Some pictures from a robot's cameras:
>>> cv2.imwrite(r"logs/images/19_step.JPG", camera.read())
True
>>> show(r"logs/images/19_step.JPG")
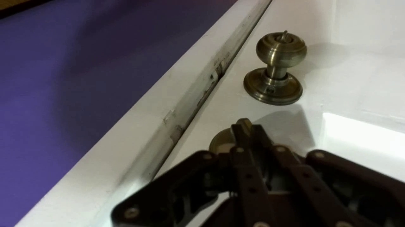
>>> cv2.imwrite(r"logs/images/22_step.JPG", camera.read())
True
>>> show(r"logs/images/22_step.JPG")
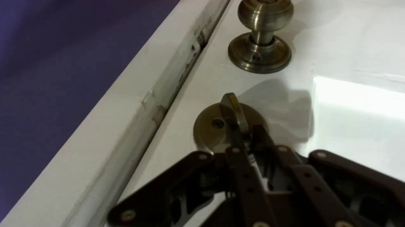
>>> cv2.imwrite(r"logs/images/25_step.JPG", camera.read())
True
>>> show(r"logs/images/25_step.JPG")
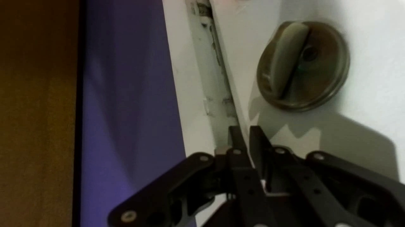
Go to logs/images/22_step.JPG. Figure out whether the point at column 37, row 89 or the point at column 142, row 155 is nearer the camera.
The point at column 142, row 155
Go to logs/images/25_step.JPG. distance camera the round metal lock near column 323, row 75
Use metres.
Approx. 0.146 m
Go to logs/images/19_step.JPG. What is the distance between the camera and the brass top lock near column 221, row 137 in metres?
Approx. 0.215 m
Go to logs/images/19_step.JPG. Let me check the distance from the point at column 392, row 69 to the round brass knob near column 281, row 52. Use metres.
Approx. 0.211 m
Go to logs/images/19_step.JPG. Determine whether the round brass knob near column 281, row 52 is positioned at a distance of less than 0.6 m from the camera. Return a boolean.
True
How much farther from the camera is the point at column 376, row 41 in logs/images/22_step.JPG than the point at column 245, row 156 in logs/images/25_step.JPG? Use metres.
0.160 m
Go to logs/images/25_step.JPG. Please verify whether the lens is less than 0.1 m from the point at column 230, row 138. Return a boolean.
False
